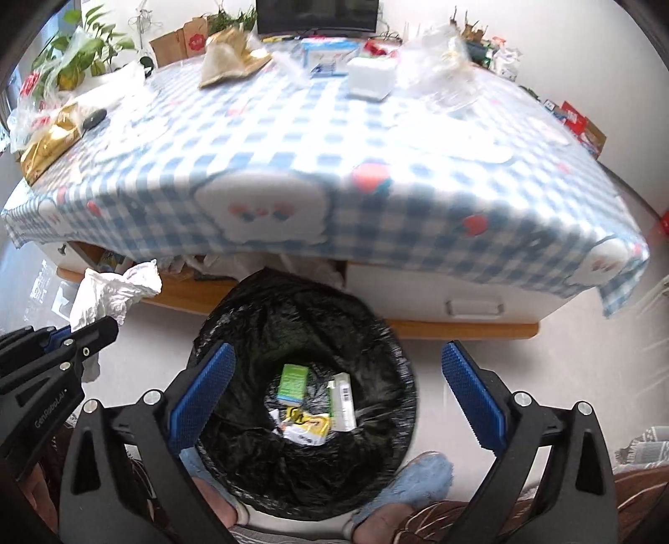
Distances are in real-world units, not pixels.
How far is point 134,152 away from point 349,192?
215 mm

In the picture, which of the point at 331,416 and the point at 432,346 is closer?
the point at 331,416

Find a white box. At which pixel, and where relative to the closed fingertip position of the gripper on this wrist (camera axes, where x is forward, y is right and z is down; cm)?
(343, 401), offset (31.1, 0.2, 20.5)

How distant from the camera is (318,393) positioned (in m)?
0.48

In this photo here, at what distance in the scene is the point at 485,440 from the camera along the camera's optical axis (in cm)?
6.1

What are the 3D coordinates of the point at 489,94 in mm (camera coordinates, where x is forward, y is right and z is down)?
(298, 247, -296)

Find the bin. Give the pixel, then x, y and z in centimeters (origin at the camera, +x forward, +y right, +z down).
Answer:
(375, 334), at (30.1, 4.1, 7.5)

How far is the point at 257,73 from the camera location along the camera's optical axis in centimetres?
27.2

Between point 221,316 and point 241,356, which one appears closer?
point 221,316

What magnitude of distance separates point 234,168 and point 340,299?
0.673ft

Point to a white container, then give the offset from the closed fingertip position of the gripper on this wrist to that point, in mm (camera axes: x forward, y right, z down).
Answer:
[370,77], offset (59, 26, -218)

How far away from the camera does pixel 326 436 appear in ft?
1.43

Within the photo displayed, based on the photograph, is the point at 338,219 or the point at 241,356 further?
the point at 241,356

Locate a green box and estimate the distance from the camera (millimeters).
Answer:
(294,383), 451 millimeters

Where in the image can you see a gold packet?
(50, 144)

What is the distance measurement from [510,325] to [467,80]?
0.42 m

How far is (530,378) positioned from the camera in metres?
0.51

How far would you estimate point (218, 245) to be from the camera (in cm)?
21.6

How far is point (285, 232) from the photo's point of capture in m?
0.19

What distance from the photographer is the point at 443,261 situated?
203 mm

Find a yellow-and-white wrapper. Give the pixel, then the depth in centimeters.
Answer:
[307, 426], 44.1 centimeters

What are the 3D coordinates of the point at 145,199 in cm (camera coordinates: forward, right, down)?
(16.0, -16.0, -5.9)

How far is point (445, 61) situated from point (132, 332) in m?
0.85
